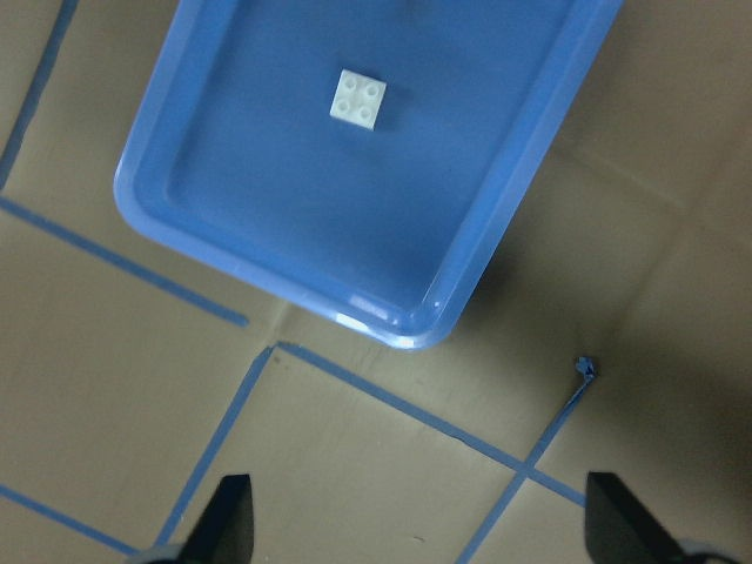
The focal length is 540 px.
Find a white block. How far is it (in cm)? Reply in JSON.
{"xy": [358, 94], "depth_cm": 37.8}
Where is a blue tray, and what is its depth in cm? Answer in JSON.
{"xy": [374, 228], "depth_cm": 41.7}
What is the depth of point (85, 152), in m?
0.41
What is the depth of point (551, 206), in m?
0.41
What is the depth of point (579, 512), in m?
0.47
